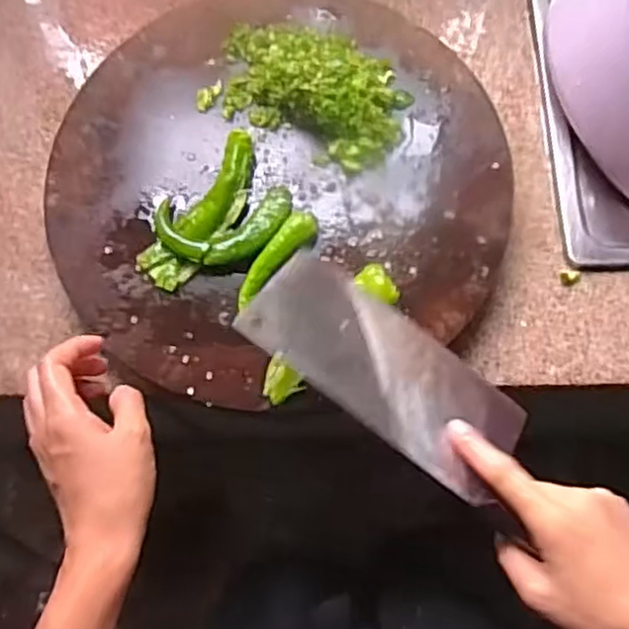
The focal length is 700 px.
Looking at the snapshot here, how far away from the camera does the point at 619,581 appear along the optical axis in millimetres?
390

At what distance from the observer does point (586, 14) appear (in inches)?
21.49

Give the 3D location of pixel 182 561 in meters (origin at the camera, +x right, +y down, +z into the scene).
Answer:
(-0.166, 0.308, 0.896)

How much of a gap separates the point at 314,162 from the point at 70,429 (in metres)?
0.276

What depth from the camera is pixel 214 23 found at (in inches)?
23.43

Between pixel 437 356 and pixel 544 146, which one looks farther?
pixel 544 146

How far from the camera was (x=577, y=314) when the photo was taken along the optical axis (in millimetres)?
560

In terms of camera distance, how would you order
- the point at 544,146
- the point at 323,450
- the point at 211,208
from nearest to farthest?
1. the point at 211,208
2. the point at 544,146
3. the point at 323,450

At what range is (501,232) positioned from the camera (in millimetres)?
543

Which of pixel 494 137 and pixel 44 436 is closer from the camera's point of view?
pixel 44 436

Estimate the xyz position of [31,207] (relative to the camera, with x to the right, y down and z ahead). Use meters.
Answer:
(-0.241, -0.092, 0.593)

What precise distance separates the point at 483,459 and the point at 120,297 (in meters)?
0.285

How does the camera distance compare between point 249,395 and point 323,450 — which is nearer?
point 249,395

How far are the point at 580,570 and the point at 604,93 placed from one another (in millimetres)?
351

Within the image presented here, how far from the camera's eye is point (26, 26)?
640mm

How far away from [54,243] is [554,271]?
0.397 meters

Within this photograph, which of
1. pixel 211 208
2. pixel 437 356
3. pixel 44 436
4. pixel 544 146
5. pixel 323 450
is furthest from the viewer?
pixel 323 450

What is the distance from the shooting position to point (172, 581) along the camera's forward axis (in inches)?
35.07

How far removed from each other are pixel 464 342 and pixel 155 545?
21.09 inches

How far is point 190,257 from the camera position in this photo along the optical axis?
0.526 metres

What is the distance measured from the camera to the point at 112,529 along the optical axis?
0.395m

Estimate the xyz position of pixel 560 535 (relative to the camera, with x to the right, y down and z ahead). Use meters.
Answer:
(0.138, 0.123, 0.401)

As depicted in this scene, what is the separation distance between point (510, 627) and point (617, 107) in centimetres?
38.0
